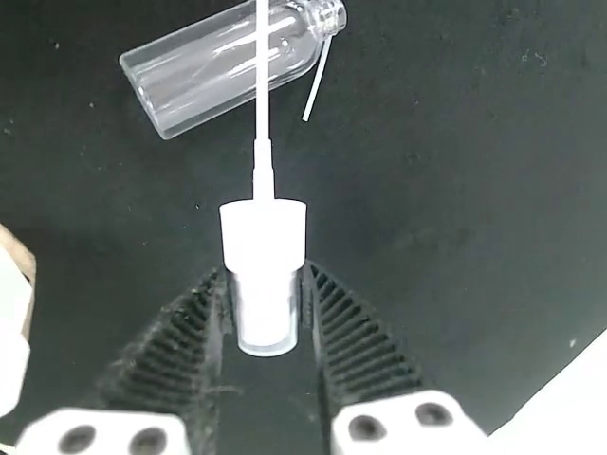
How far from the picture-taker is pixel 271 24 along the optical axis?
0.205m

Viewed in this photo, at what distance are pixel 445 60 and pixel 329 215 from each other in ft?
0.437

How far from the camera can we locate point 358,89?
0.276 m

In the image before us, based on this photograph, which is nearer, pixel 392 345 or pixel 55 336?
pixel 392 345

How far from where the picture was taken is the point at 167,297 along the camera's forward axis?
0.858ft

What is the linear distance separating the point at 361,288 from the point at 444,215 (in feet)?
0.287

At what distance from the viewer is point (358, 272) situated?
1.047ft

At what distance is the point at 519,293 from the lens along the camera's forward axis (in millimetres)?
403

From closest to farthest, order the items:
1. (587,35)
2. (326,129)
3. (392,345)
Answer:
(392,345) → (326,129) → (587,35)

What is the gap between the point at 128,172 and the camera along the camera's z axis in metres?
0.232

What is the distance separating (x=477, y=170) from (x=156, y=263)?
248 millimetres

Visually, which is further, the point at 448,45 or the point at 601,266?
the point at 601,266

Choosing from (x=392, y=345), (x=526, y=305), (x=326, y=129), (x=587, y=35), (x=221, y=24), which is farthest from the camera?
(x=526, y=305)

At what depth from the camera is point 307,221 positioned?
0.948ft

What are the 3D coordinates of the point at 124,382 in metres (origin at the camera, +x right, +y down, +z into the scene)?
(-0.034, 0.032, 0.086)

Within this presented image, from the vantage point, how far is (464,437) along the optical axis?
0.239 ft

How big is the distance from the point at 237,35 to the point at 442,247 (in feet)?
0.758

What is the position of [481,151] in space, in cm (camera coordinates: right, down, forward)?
(14.2, -5.5, 33.3)

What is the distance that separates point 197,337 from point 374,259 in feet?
0.771

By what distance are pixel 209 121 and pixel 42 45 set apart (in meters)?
0.085

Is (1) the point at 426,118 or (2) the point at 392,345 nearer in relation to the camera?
(2) the point at 392,345

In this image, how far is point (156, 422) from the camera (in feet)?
0.246

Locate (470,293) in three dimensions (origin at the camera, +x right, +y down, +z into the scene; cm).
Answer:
(15.1, 6.2, 37.6)
